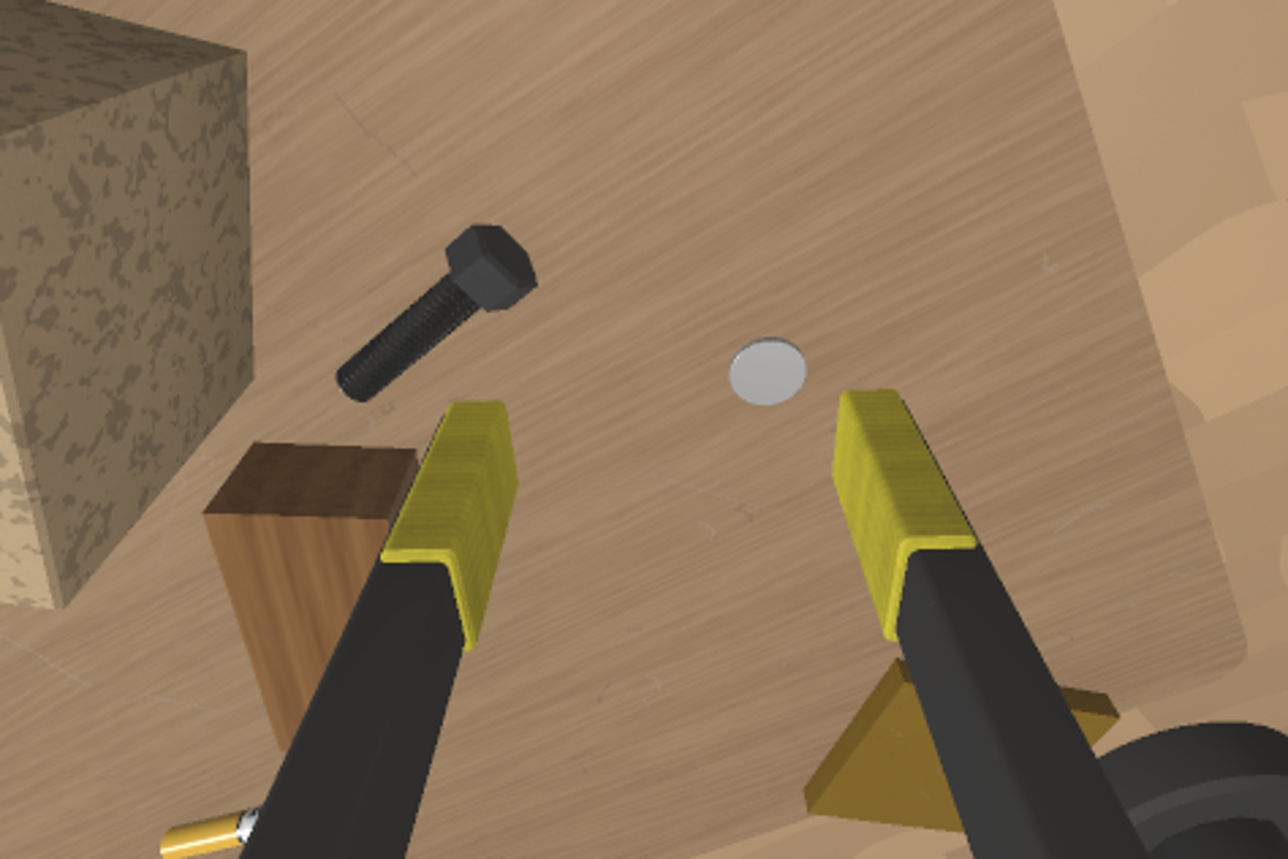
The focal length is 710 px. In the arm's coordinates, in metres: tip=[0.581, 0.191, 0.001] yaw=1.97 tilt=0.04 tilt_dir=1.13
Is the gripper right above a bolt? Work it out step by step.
Bolt: pixel (476, 278)
Going straight down, the gripper lands at: (663, 300)
Error right in the image ~ -0.036 m
Error up in the image ~ 0.015 m
Image right, in the arm's axes = (cos(yaw), sin(yaw)) = (cos(1.97), sin(1.97)) = (-0.389, 0.921)
Image up, in the arm's axes = (-sin(yaw), cos(yaw)) = (-0.921, -0.389)
Move = error right * image right + error up * image up = -0.036 * (-0.389, 0.921) + 0.015 * (-0.921, -0.389) = (0.000, -0.039) m
Target = tip + move = (0.581, 0.191) + (0.000, -0.039) = (0.581, 0.152) m
Distance to move = sqrt(0.000**2 + (-0.039)**2) = 0.039 m
Lined up (within 0.02 m)? 0.039 >= 0.02, so no
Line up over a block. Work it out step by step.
Block: pixel (302, 555)
Going straight down, the gripper lands at: (663, 300)
Error right in the image ~ -0.084 m
Error up in the image ~ -0.048 m
Image right, in the arm's axes = (cos(yaw), sin(yaw)) = (cos(1.97), sin(1.97)) = (-0.389, 0.921)
Image up, in the arm's axes = (-sin(yaw), cos(yaw)) = (-0.921, -0.389)
Move = error right * image right + error up * image up = -0.084 * (-0.389, 0.921) + (-0.048) * (-0.921, -0.389) = (0.077, -0.059) m
Target = tip + move = (0.581, 0.191) + (0.077, -0.059) = (0.658, 0.132) m
Distance to move = sqrt(0.077**2 + (-0.059)**2) = 0.097 m
Lined up already (within 0.02 m)? 0.097 >= 0.02, so no
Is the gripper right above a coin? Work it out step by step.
Coin: pixel (767, 371)
Going straight down, the gripper lands at: (663, 300)
Error right in the image ~ 0.024 m
Error up in the image ~ -0.019 m
Image right, in the arm's axes = (cos(yaw), sin(yaw)) = (cos(1.97), sin(1.97)) = (-0.389, 0.921)
Image up, in the arm's axes = (-sin(yaw), cos(yaw)) = (-0.921, -0.389)
Move = error right * image right + error up * image up = 0.024 * (-0.389, 0.921) + (-0.019) * (-0.921, -0.389) = (0.008, 0.029) m
Target = tip + move = (0.581, 0.191) + (0.008, 0.029) = (0.589, 0.220) m
Distance to move = sqrt(0.008**2 + 0.029**2) = 0.030 m
Lined up (within 0.02 m)? 0.030 >= 0.02, so no
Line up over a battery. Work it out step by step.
Battery: pixel (207, 835)
Going straight down, the gripper lands at: (663, 300)
Error right in the image ~ -0.166 m
Error up in the image ~ -0.199 m
Image right, in the arm's axes = (cos(yaw), sin(yaw)) = (cos(1.97), sin(1.97)) = (-0.389, 0.921)
Image up, in the arm's axes = (-sin(yaw), cos(yaw)) = (-0.921, -0.389)
Move = error right * image right + error up * image up = -0.166 * (-0.389, 0.921) + (-0.199) * (-0.921, -0.389) = (0.248, -0.075) m
Target = tip + move = (0.581, 0.191) + (0.248, -0.075) = (0.829, 0.116) m
Distance to move = sqrt(0.248**2 + (-0.075)**2) = 0.259 m
Lined up already (within 0.02 m)? 0.259 >= 0.02, so no
